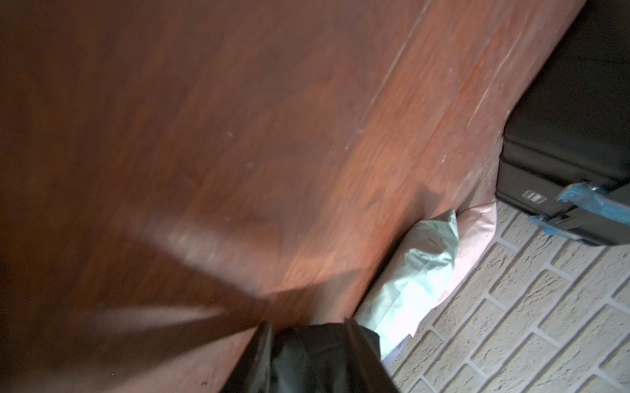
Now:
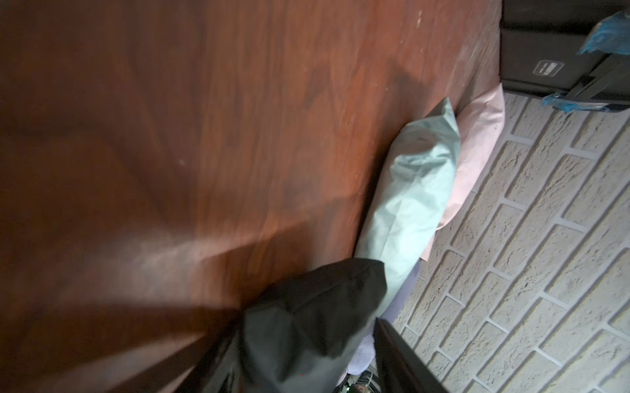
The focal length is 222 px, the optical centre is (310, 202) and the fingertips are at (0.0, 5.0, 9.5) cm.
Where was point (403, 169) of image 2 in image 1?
[414, 259]
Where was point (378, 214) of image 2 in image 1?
[387, 287]
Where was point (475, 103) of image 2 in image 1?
[473, 211]
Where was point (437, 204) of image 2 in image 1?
[435, 291]
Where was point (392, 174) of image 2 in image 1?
[405, 260]
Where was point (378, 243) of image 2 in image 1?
[380, 310]
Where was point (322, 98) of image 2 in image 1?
[375, 204]
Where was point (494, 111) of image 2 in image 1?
[487, 222]
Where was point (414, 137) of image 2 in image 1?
[425, 235]
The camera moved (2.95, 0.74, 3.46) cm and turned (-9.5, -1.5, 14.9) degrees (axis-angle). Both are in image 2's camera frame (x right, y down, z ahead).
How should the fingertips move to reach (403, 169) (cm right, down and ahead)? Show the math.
Same point in image 1: (414, 259)
Lens distortion: small, but non-square pixels can throw off triangulation
Depth ~ 11.7 cm
Right of the camera = (x - centre x) * depth / focal length = (403 - 310) * 11.7 / 222 = 4.9 cm
Down from the camera = (y - centre y) * depth / focal length = (169 - 202) * 11.7 / 222 = -1.7 cm
From the fingertips = (right, down, depth) - fingertips = (4.9, -1.7, 11.7) - (0.0, 5.0, 9.5) = (4.9, -6.7, 2.2) cm
Between the fingers? no
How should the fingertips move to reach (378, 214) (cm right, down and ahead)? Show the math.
Same point in image 1: (387, 287)
Lens distortion: small
Corrected for the turn = (387, 287) rotated by (9.5, 1.5, -14.9) degrees = (404, 226)
Parallax in x = 404 - 378 = 26 px
Pixels from centre = 404 - 310 = 94 px
Depth = (focal length * move right - pixels from centre * move ahead) / parallax = (222 * 2.95 - 94 * 3.46) / 26 = (654.9 - 325.24) / 26 = 329.66 / 26 = 12.7 cm
Right of the camera = (x - centre x) * depth / focal length = (378 - 310) * 12.7 / 222 = 3.9 cm
Down from the camera = (y - centre y) * depth / focal length = (214 - 202) * 12.7 / 222 = 0.7 cm
From the fingertips = (right, down, depth) - fingertips = (3.9, 0.7, 12.7) - (0.0, 5.0, 9.5) = (3.9, -4.3, 3.2) cm
Between the fingers? no
